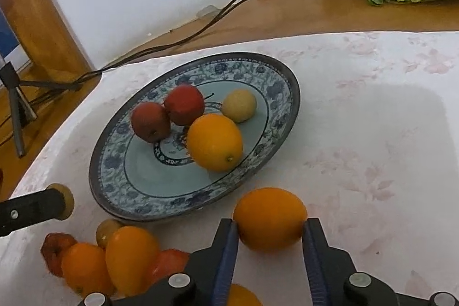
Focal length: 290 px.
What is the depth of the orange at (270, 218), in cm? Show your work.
True size ≈ 2.7 cm
Opposite edges: (261, 188), (280, 248)
Size in pixels = sqrt((280 - 261)^2 + (248 - 188)^2) = 63 px
Distance = focal length * true size / size in pixels = 290 * 2.7 / 63 = 12.4 cm
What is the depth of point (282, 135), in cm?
16.6
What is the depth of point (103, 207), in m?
0.162
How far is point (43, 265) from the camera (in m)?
0.160
